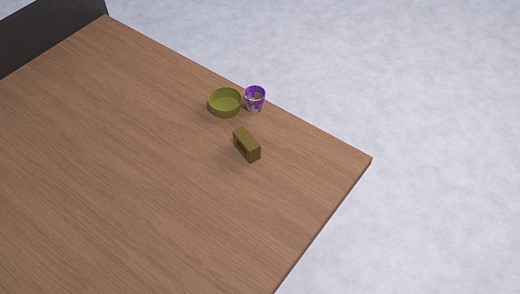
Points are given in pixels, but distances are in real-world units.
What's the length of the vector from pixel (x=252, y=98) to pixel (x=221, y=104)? 77 millimeters
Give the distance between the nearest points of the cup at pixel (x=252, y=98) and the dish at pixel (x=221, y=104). 7 millimeters
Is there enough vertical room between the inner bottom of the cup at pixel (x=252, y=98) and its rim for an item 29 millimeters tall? yes
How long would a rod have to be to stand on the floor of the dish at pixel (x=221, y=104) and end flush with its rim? 28 millimeters
